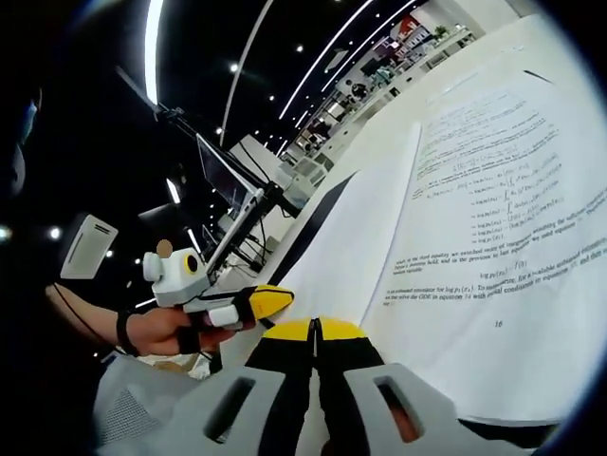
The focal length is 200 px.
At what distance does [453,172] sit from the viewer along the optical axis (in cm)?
11.5

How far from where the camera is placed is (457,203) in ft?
0.32

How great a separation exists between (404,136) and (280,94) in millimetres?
5171

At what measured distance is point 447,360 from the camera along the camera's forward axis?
0.163 ft

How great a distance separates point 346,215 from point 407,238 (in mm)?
140

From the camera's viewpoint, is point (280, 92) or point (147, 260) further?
point (280, 92)

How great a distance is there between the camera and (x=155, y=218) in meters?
1.25

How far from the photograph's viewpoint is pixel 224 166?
0.47m

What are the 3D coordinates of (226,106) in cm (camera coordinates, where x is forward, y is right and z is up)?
(297.7, -160.4, 236.3)

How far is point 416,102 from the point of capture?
0.37 m

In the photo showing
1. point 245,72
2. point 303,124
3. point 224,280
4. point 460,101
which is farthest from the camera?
point 303,124

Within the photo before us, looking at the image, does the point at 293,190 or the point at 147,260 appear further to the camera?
the point at 293,190

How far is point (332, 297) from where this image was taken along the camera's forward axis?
5.96 inches

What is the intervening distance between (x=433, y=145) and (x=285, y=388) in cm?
22.4

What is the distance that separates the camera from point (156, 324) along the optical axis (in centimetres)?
18.0

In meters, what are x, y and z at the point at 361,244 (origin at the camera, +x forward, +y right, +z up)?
(0.170, 0.043, -0.010)

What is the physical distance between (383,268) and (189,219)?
1.79m
